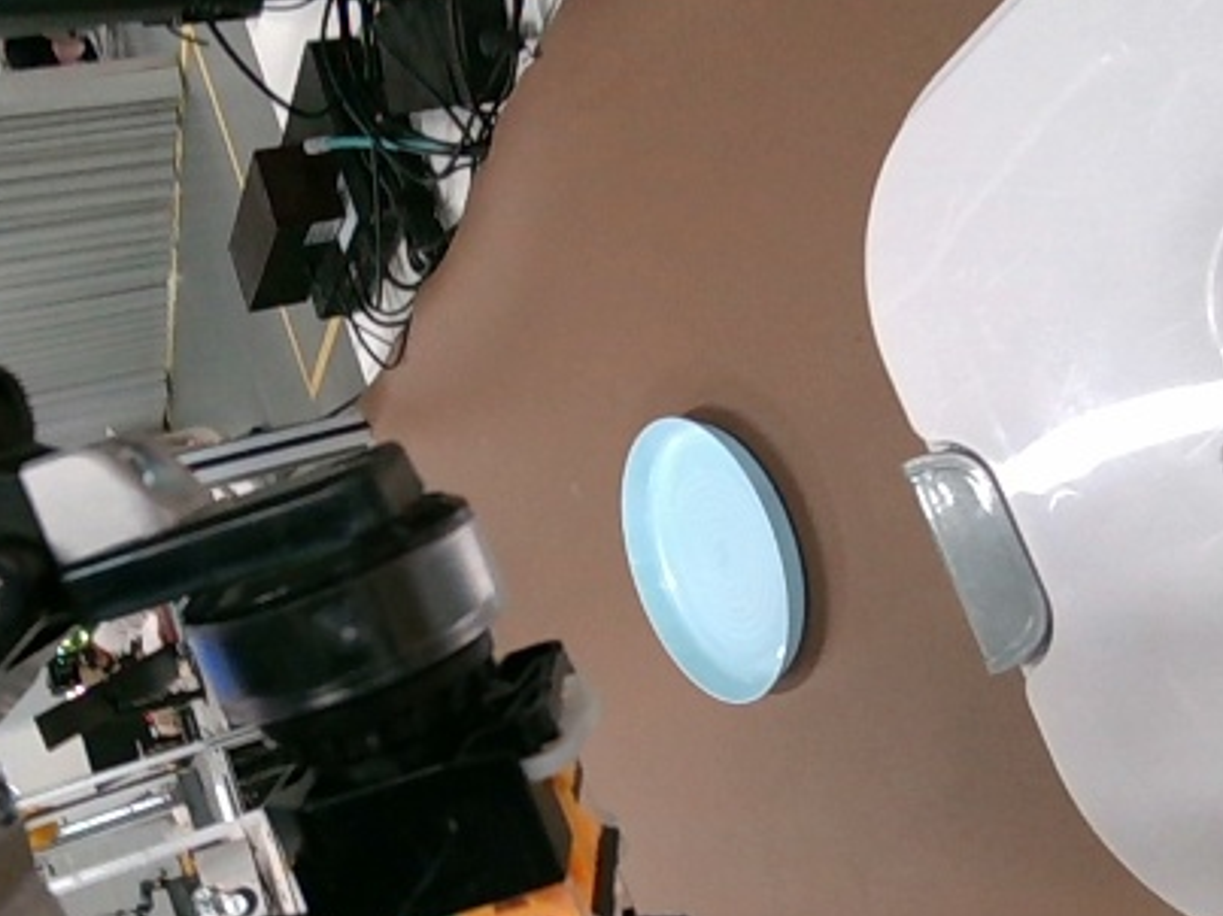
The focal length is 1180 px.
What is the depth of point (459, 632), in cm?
13.3
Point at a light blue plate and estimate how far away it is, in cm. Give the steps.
Location: (708, 529)
Edges: (668, 420), (760, 696)
Size in the image = sqrt((760 - 668)^2 + (696 - 420)^2) = 291 px
Actual size: about 18.0 cm
Distance from the camera = focal length * actual size / size in the image = 1180 * 18.0 / 291 = 73.0 cm
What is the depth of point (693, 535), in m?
0.755
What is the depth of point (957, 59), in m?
0.292
